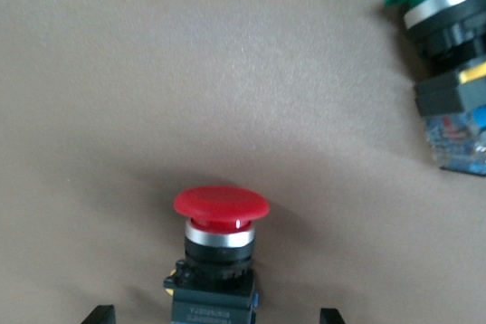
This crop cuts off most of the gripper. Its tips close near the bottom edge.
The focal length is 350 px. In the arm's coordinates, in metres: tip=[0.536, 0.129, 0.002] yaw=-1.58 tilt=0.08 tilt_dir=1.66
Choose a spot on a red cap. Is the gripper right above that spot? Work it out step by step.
Red cap: pixel (218, 208)
Where the gripper would land: (220, 317)
Gap right in the image ≈ 0.003 m
Gap up in the image ≈ 0.055 m
Image right, in the arm's axes = (cos(yaw), sin(yaw)) = (cos(-1.58), sin(-1.58)) = (-0.009, -1.000)
Image up, in the arm's axes = (-sin(yaw), cos(yaw)) = (1.000, -0.009)
Move = gap right · image right + gap up · image up = 0.003 · (-0.009, -1.000) + 0.055 · (1.000, -0.009) = (0.055, -0.003) m
Target = tip + move = (0.536, 0.129) + (0.055, -0.003) = (0.591, 0.126) m
Distance to move = √(0.055² + (-0.003)²) = 0.055 m
Lined up (within 0.02 m)? 0.055 ≥ 0.02, so no
